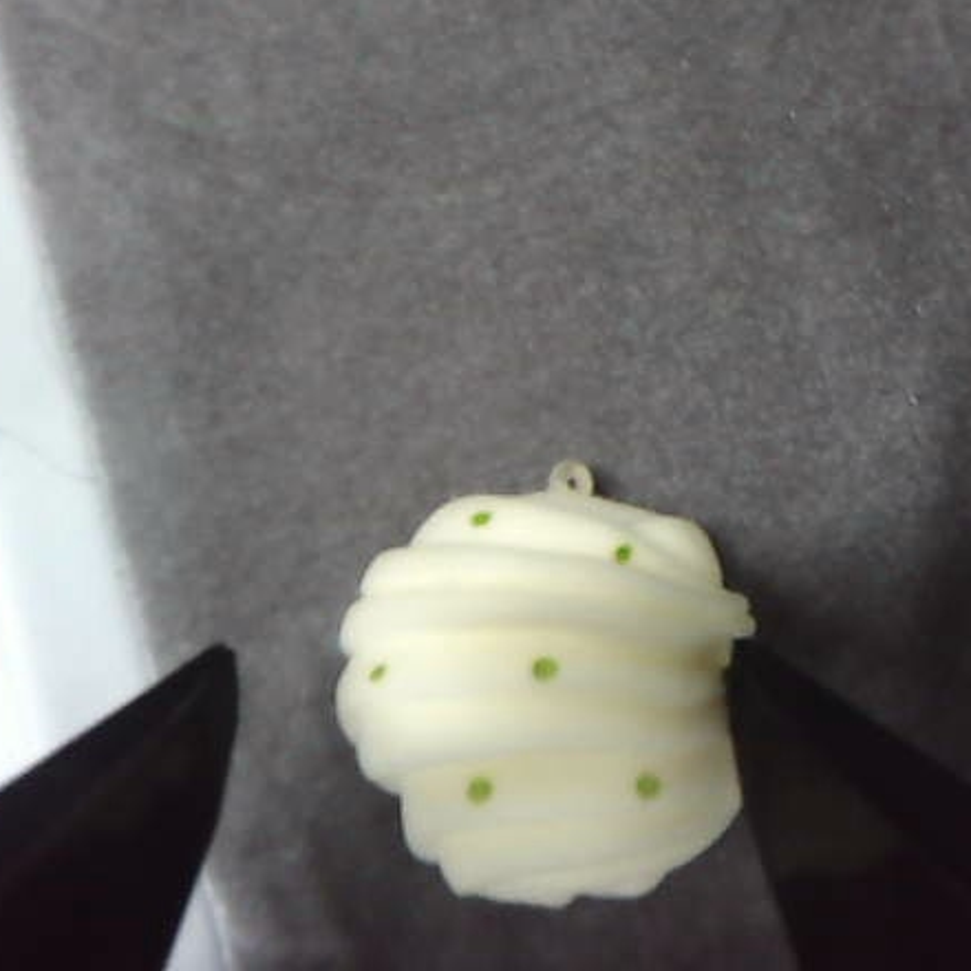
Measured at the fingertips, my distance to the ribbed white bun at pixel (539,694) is 0.009 m.
